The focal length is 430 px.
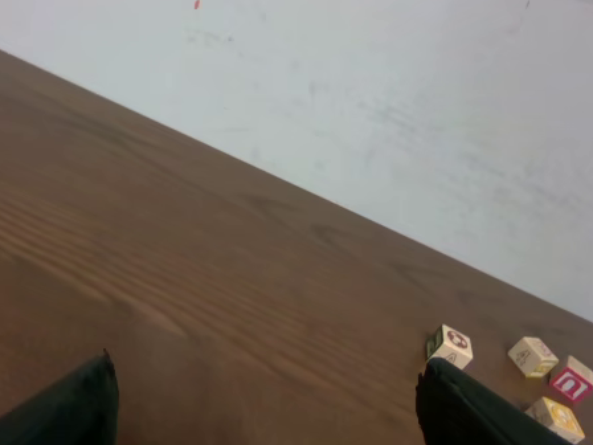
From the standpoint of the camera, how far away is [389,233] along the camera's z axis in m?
0.622

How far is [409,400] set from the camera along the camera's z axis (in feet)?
1.187

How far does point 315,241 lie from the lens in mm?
513

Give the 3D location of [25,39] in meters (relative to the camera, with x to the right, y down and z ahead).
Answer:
(-0.368, -0.249, 0.559)

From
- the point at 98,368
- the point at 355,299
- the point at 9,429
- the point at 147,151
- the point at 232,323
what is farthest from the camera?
the point at 147,151

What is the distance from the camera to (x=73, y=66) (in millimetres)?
571

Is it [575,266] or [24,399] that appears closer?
[24,399]

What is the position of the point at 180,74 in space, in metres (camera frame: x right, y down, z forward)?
(-0.155, -0.196, 0.565)

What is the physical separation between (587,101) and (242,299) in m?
0.480

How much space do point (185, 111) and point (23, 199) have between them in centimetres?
28.1

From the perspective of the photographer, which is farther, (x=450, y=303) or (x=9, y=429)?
(x=450, y=303)

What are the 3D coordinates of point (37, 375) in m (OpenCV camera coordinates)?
(-0.152, 0.090, 0.240)

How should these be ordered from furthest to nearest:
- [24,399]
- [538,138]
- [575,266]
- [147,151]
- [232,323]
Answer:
[575,266], [538,138], [147,151], [232,323], [24,399]

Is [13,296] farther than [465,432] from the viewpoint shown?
Yes

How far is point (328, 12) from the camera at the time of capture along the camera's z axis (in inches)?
20.38

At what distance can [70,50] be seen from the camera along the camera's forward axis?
0.561 m

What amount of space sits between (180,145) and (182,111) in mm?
54

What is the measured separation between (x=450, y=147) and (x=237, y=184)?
0.283 metres

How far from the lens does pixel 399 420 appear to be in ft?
1.110

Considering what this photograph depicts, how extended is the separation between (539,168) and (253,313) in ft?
1.441

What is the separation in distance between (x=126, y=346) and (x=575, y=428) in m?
0.377

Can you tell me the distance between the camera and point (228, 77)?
22.07 inches

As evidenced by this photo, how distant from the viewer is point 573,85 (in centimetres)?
53.3
